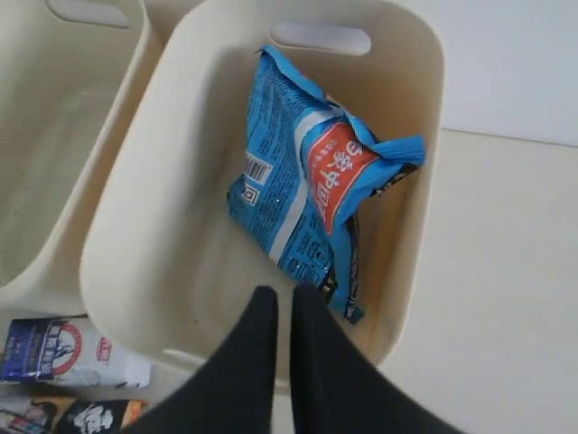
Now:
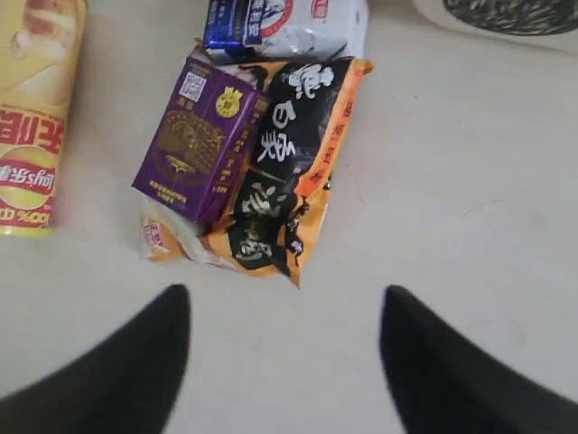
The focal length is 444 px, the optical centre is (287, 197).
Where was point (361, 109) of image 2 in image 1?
hidden
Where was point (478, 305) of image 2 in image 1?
out of view
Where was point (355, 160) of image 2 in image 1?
out of view
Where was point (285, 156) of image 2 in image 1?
out of view
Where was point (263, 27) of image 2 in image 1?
[54, 366]
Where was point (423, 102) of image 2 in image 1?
hidden
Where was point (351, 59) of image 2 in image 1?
[127, 405]
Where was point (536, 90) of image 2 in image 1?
[281, 404]
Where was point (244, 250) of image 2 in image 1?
out of view
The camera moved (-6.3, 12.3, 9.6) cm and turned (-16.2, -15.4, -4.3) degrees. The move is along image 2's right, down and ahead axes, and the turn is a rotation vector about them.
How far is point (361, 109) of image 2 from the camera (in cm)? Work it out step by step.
In image 1: hidden, so can't triangulate
Estimated depth ≈ 30.5 cm
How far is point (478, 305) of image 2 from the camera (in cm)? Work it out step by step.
In image 1: out of view, so can't triangulate
Estimated depth ≈ 26.0 cm
